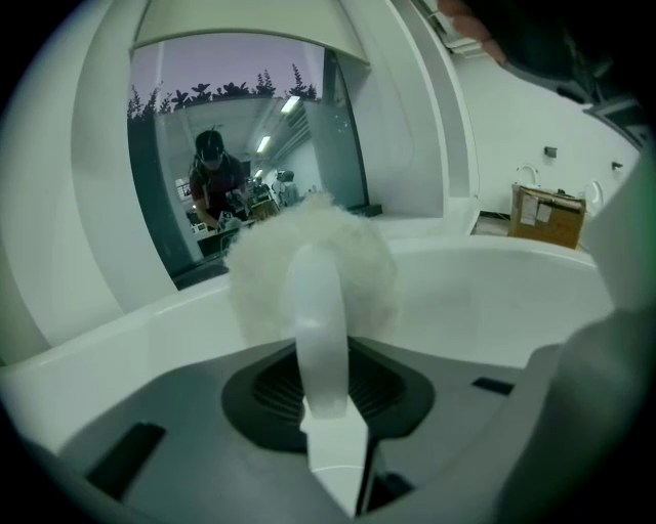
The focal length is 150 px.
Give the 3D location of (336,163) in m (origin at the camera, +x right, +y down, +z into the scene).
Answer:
(0.051, -0.550, 0.759)

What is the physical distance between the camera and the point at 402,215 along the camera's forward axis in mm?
591

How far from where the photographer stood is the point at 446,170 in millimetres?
436

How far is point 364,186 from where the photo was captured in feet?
2.30

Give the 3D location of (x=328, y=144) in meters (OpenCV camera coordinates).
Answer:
(0.007, -0.663, 0.738)

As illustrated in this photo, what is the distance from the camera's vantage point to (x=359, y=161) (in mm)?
652

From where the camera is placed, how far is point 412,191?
0.53m

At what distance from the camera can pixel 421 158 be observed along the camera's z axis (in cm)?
44.1

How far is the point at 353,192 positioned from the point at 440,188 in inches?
16.97

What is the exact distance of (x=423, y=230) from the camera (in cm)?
43.1

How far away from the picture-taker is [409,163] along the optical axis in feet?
1.59

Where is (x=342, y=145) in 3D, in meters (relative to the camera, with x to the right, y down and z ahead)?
(0.079, -0.603, 0.677)

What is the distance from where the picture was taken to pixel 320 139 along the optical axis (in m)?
0.76
